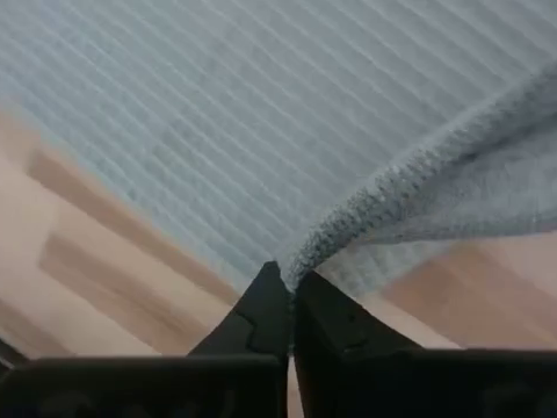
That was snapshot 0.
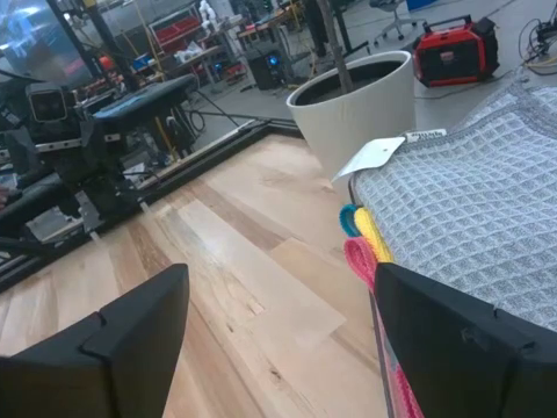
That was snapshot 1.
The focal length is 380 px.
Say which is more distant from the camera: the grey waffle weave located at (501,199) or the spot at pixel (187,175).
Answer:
Between the grey waffle weave located at (501,199) and the spot at pixel (187,175), the object deeper in the scene is the spot at pixel (187,175).
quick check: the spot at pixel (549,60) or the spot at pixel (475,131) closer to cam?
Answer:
Of the spot at pixel (549,60) and the spot at pixel (475,131), the shallower in depth is the spot at pixel (475,131).
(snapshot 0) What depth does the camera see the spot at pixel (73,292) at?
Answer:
The spot at pixel (73,292) is at a depth of 19.3cm.
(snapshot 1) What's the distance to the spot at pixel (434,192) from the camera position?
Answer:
The camera is separated from the spot at pixel (434,192) by 21.3cm.
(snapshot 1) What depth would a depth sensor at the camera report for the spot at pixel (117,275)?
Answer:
Along the camera's viewing axis, the spot at pixel (117,275) is 52.7cm out.
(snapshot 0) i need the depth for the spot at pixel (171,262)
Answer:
Along the camera's viewing axis, the spot at pixel (171,262) is 18.2cm out.
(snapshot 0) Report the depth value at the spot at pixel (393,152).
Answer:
The distance from the camera to the spot at pixel (393,152) is 15.6cm.
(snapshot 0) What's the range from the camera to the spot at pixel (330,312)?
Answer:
The distance from the camera to the spot at pixel (330,312) comes out to 7.4cm.
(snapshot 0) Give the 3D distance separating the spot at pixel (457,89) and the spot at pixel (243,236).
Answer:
The segment joining the spot at pixel (457,89) and the spot at pixel (243,236) has a length of 10.6cm.
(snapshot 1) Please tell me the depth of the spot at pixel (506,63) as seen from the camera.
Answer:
The distance from the camera to the spot at pixel (506,63) is 266.8cm.
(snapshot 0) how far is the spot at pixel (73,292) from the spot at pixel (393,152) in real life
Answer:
The estimated distance from the spot at pixel (73,292) to the spot at pixel (393,152) is 17.5cm.
